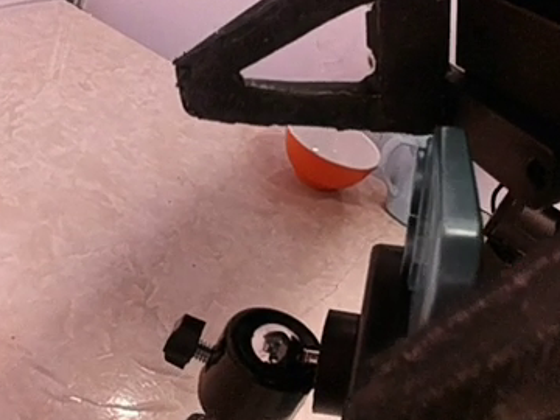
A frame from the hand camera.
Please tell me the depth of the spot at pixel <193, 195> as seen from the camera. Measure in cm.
About 53.4 cm.
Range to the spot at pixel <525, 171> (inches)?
About 4.9 in.
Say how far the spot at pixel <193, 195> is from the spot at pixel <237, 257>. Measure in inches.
About 3.4 in.
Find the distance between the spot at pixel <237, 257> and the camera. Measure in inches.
About 19.1 in.
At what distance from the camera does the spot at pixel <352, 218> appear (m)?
About 0.607 m.
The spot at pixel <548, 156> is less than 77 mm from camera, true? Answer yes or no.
No.
